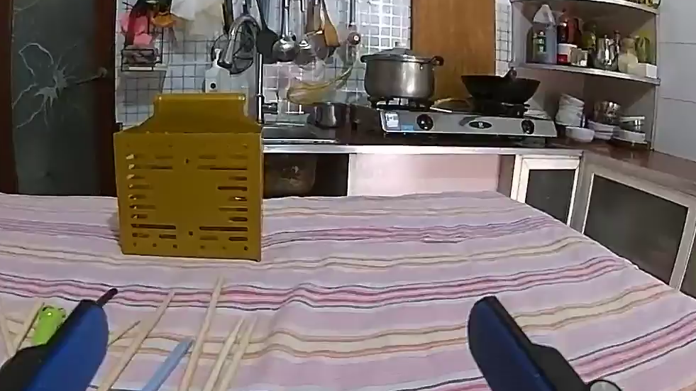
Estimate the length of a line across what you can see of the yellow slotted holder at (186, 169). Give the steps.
True size ≈ 15.1 cm
Opposite edges: (116, 176), (262, 176)
Apparent size = 262 − 116 = 146 px
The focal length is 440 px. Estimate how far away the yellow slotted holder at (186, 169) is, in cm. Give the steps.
Distance = focal length × true size / apparent size = 440 × 15.1 / 146 = 45.5 cm
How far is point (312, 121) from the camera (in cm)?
168.6
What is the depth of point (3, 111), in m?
1.62
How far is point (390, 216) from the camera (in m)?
0.56
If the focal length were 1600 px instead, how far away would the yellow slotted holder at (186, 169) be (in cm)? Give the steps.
Distance = focal length × true size / apparent size = 1600 × 15.1 / 146 = 165.5 cm
